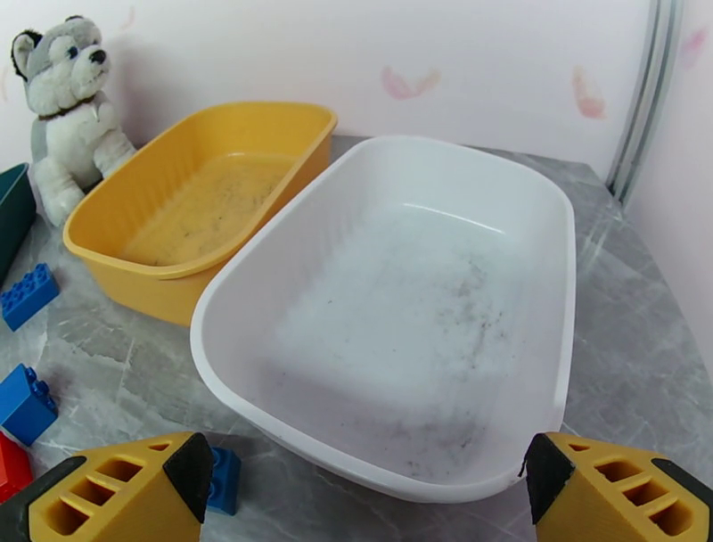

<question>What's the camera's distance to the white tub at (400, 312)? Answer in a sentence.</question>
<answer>The photo places the white tub at (400, 312) at a depth of 0.238 metres.</answer>
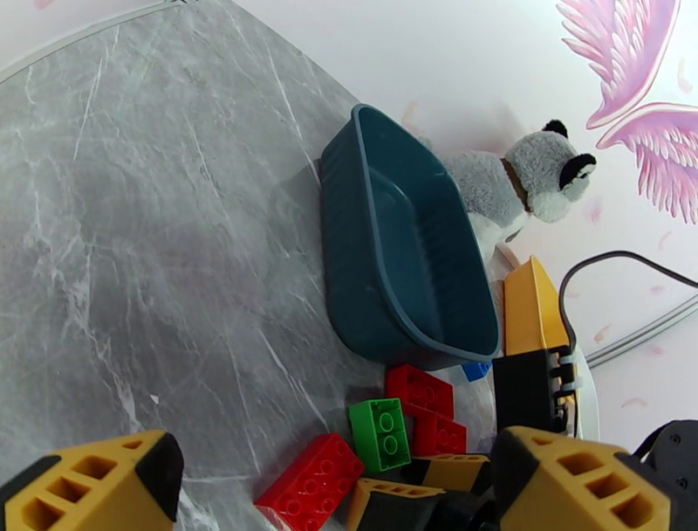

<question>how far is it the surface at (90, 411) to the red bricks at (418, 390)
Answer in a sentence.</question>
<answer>The distance from the surface at (90, 411) to the red bricks at (418, 390) is 0.222 metres.</answer>
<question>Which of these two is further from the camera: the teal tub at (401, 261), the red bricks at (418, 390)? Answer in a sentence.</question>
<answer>As for the teal tub at (401, 261) and the red bricks at (418, 390), the farther away is the teal tub.</answer>
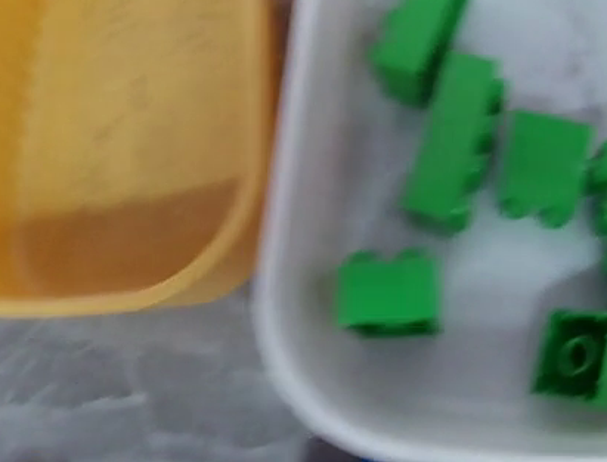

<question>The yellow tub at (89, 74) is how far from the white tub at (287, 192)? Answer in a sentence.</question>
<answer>Between the white tub at (287, 192) and the yellow tub at (89, 74), the distance is 0.169 metres.</answer>
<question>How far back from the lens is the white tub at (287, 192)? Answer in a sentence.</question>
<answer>The photo places the white tub at (287, 192) at a depth of 0.191 metres.</answer>
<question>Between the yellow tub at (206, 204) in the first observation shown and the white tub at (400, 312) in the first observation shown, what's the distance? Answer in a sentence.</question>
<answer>From the yellow tub at (206, 204) in the first observation shown to the white tub at (400, 312) in the first observation shown it is 0.203 metres.</answer>
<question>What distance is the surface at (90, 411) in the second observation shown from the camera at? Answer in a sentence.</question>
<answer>The estimated depth of the surface at (90, 411) in the second observation shown from the camera is 0.129 metres.</answer>
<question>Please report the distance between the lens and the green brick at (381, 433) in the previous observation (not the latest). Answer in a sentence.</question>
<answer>Relative to the camera, the green brick at (381, 433) in the previous observation (not the latest) sits at a depth of 0.227 metres.</answer>
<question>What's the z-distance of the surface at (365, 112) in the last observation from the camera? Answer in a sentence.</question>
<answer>The surface at (365, 112) in the last observation has a depth from the camera of 0.254 metres.</answer>
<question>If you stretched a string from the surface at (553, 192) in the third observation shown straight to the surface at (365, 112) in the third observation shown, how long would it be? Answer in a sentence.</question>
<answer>The distance separating the surface at (553, 192) in the third observation shown and the surface at (365, 112) in the third observation shown is roughly 0.086 metres.</answer>
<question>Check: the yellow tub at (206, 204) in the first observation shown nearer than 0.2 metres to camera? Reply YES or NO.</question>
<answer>NO.</answer>
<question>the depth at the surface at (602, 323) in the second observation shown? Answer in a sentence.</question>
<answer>The surface at (602, 323) in the second observation shown sits 0.714 metres from the camera.</answer>
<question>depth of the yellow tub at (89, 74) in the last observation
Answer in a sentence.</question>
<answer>The camera's distance to the yellow tub at (89, 74) in the last observation comes out to 0.304 metres.</answer>
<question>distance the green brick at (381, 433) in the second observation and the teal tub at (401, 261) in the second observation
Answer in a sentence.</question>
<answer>As the crow flies, the green brick at (381, 433) in the second observation to the teal tub at (401, 261) in the second observation is 0.181 metres.</answer>
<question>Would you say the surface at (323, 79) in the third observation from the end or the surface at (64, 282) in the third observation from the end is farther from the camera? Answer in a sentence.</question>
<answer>Comparing how far the surface at (323, 79) in the third observation from the end and the surface at (64, 282) in the third observation from the end are from the camera, the farther is the surface at (323, 79) in the third observation from the end.</answer>
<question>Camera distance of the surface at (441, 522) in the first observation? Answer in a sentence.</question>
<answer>The estimated depth of the surface at (441, 522) in the first observation from the camera is 0.148 metres.</answer>
